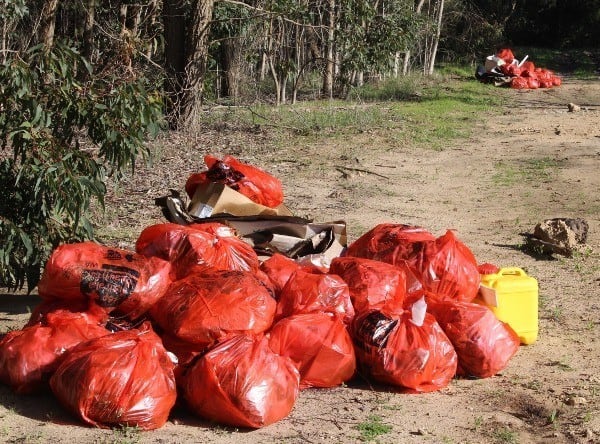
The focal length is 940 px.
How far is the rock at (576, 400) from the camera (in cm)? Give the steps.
Opposite edges: (565, 402), (586, 400)
True span ≈ 11.5 cm
Apparent span = √((586 - 565)² + (402 - 400)²) = 21 px
Depth = focal length × true span / apparent span = 940 × 11.5 / 21 = 514.8 cm
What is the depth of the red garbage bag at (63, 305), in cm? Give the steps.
Opposite edges: (28, 320), (89, 304)
True span ≈ 34.4 cm
Apparent span = √((89 - 28)² + (320 - 304)²) = 63 px
Depth = focal length × true span / apparent span = 940 × 34.4 / 63 = 513.3 cm
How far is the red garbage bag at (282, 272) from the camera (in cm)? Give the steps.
Opposite edges: (299, 264), (275, 295)
True span ≈ 24.0 cm
Apparent span = √((299 - 275)² + (295 - 264)²) = 39 px
Depth = focal length × true span / apparent span = 940 × 24.0 / 39 = 578.5 cm
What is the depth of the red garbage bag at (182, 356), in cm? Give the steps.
Opposite edges: (204, 347), (178, 383)
True span ≈ 22.9 cm
Apparent span = √((204 - 178)² + (383 - 347)²) = 44 px
Depth = focal length × true span / apparent span = 940 × 22.9 / 44 = 489.2 cm
